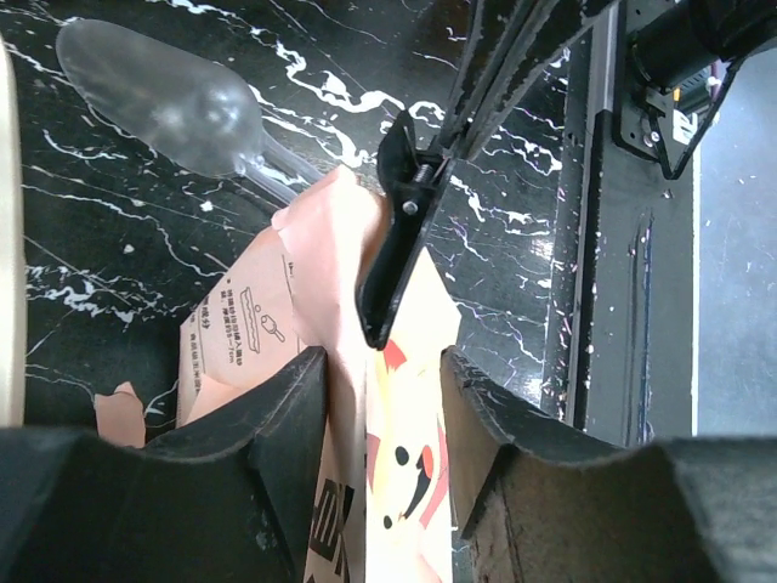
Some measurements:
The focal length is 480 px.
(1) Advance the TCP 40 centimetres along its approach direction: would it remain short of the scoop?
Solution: No
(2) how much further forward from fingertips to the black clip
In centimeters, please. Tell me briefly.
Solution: Looks like 3.8 centimetres.
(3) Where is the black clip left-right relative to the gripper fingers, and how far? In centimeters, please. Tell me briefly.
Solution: Estimate: 0.9 centimetres to the right.
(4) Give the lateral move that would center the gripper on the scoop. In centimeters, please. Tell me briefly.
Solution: 11.2 centimetres to the left, roughly.
